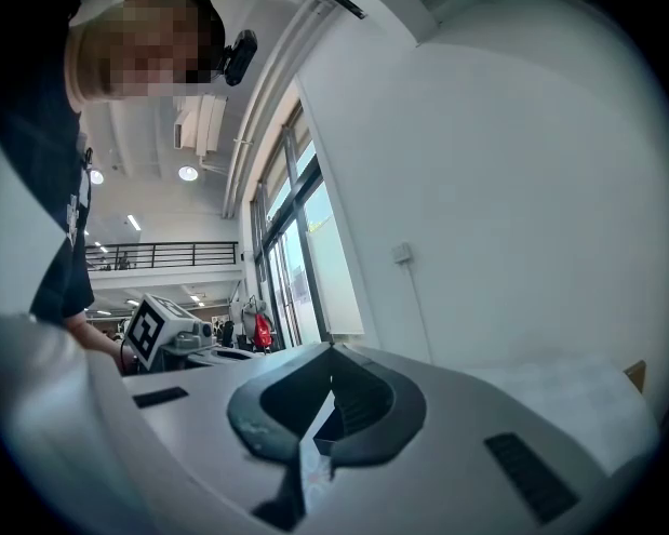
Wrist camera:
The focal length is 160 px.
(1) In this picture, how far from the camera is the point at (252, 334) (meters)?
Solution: Roughly 2.67 m.
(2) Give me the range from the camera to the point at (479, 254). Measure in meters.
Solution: Roughly 0.50 m.
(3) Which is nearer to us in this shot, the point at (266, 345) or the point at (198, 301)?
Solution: The point at (266, 345).
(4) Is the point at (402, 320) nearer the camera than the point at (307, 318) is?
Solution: Yes.
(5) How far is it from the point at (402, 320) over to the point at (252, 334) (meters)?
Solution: Roughly 2.80 m.
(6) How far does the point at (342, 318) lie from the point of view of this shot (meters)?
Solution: Roughly 1.62 m.
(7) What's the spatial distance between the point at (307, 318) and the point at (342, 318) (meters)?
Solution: Roughly 0.69 m.
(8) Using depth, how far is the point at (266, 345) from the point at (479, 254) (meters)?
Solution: Roughly 3.09 m.
